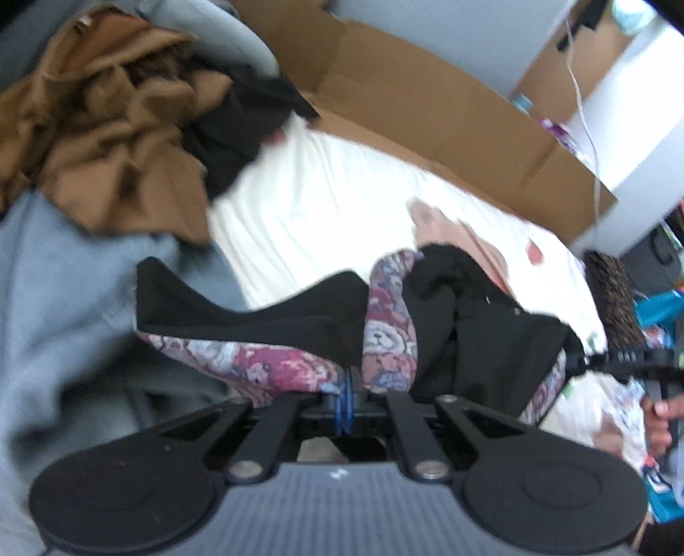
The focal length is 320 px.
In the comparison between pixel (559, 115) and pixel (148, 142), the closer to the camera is pixel (148, 142).
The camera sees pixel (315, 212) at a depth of 37.5 centimetres.
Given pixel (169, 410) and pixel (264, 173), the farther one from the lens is pixel (264, 173).
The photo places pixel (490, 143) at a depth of 55.4 centimetres.
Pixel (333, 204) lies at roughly 39.5 centimetres from the camera.
